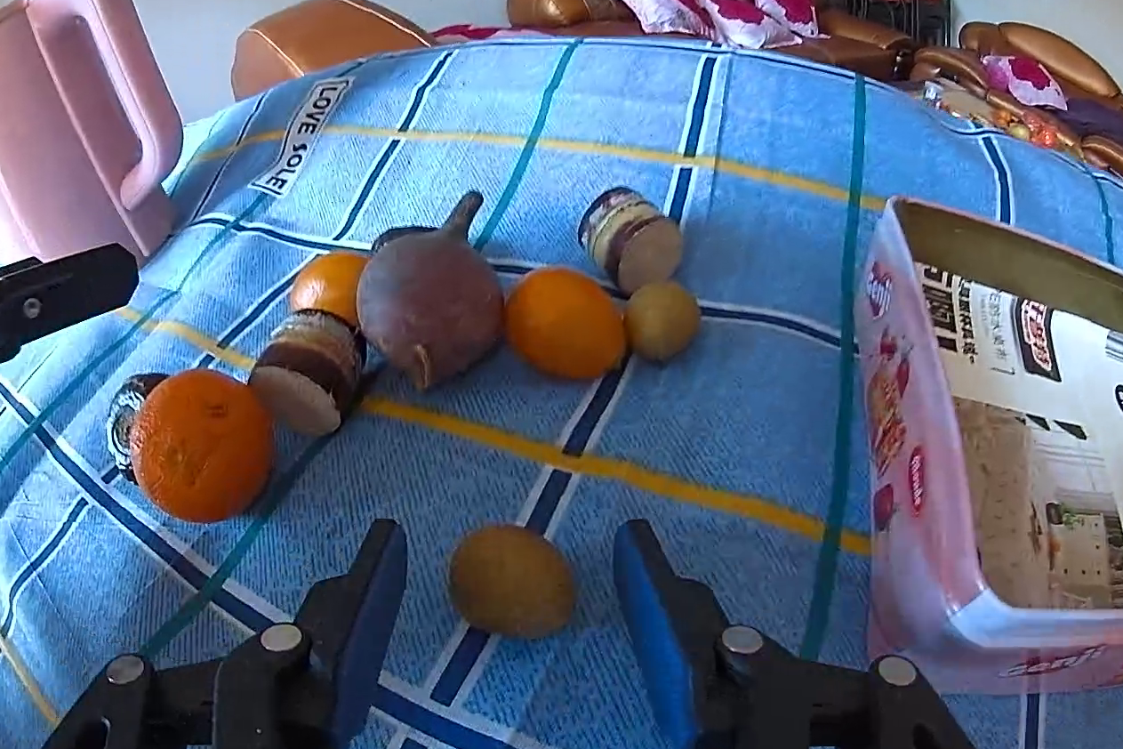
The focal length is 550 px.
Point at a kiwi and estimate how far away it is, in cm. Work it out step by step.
Position in the image: (665, 320)
Opposite edges: (658, 282), (667, 360)
Span in the image = sqrt((667 - 658)^2 + (360 - 282)^2) = 79 px
Real span: about 2.5 cm
Distance = focal length * real span / span in the image = 550 * 2.5 / 79 = 17.4 cm
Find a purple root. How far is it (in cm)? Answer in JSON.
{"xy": [429, 304], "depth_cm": 15.4}
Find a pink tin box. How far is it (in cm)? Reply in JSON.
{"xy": [910, 455], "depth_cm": 10.5}
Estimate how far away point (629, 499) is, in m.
0.14
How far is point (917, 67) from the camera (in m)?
1.90
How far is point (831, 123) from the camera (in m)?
0.20
